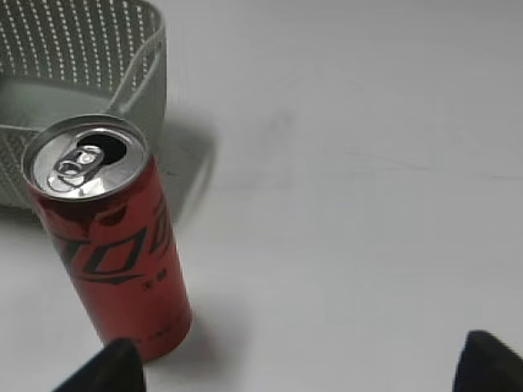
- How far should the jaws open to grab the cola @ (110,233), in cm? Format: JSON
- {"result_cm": 5.3}
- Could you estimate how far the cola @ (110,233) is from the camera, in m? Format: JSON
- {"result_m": 0.263}
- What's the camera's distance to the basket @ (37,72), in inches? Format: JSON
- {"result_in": 19.4}
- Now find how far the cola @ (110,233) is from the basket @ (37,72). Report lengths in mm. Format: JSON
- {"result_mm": 302}
